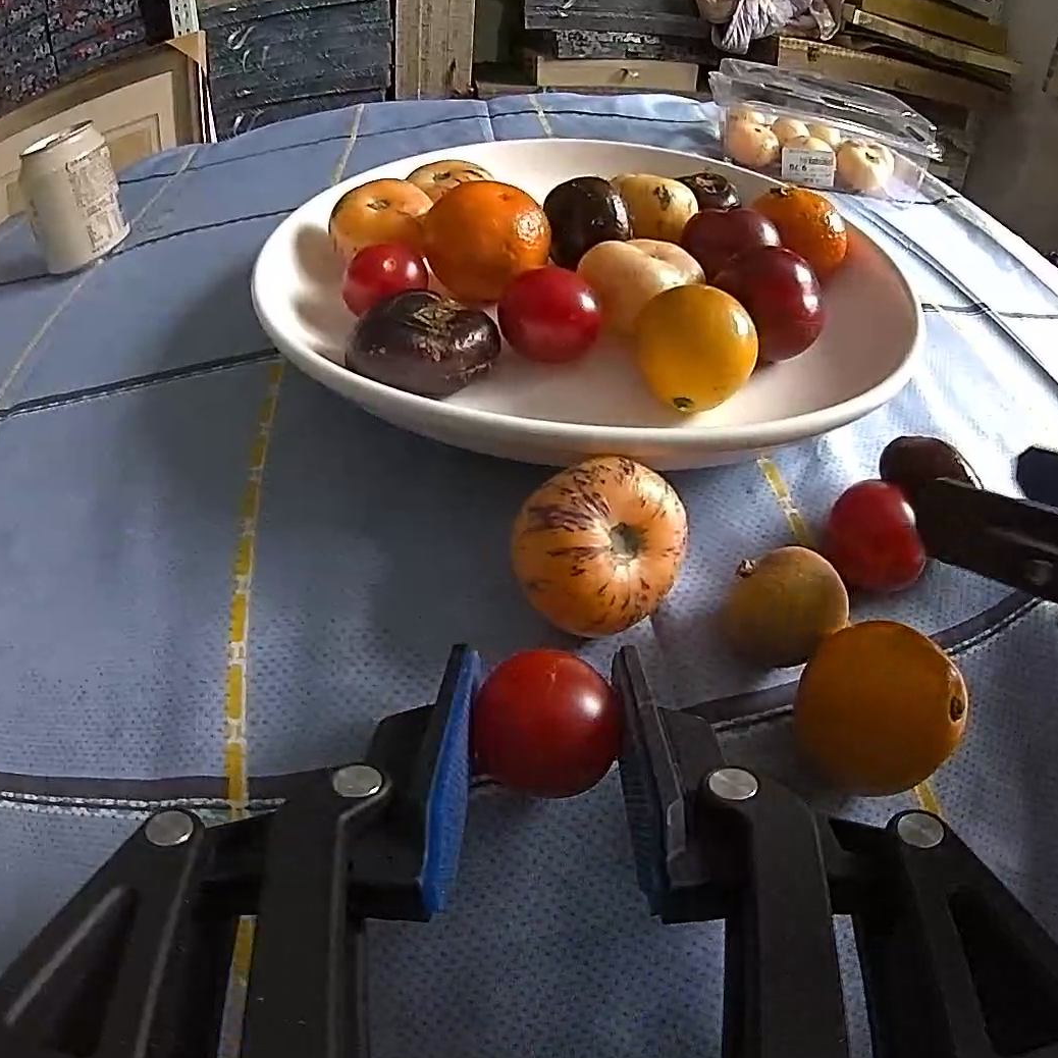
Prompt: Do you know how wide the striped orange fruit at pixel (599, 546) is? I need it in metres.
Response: About 0.040 m.

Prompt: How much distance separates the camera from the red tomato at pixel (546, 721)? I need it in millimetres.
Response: About 101 mm.

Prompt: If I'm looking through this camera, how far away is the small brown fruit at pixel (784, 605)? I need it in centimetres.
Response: About 13.1 cm.

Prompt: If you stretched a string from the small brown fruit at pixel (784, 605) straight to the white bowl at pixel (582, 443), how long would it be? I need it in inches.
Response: About 2.3 in.

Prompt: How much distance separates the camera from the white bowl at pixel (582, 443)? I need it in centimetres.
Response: About 14.0 cm.

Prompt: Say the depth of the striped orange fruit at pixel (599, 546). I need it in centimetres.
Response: About 12.9 cm.

